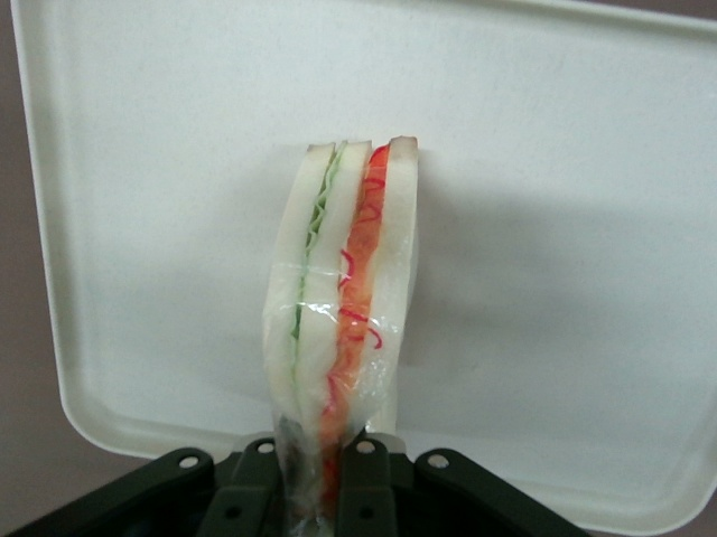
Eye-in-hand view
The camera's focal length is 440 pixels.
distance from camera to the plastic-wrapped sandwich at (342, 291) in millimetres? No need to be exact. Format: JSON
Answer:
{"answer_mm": 143}
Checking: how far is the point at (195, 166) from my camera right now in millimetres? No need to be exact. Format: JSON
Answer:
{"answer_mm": 210}
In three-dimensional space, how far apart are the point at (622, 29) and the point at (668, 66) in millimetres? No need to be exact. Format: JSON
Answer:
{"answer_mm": 26}
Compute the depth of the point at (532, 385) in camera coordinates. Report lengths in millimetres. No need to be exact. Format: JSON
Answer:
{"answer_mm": 239}
